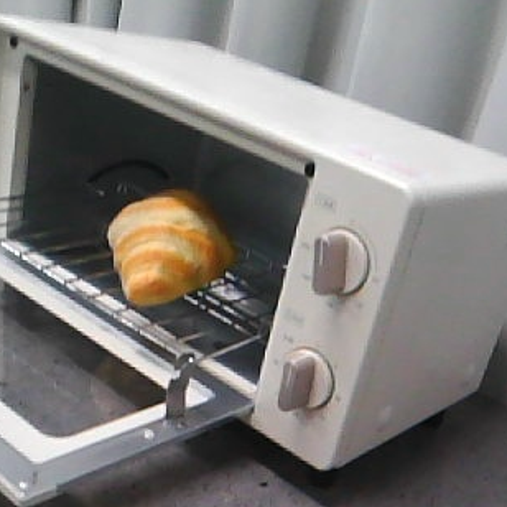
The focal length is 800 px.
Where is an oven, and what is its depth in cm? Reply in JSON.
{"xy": [359, 221], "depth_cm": 42.3}
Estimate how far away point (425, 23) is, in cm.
67.2
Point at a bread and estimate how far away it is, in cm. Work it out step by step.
Pixel: (170, 242)
Edges: (114, 264), (220, 227)
Size in pixels = sqrt((220 - 114)**2 + (264 - 227)**2) = 112 px
Physical size ~ 7.2 cm
Depth = focal length * physical size / size in pixels = 800 * 7.2 / 112 = 51.4 cm
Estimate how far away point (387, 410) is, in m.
0.497
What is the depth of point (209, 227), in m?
0.530
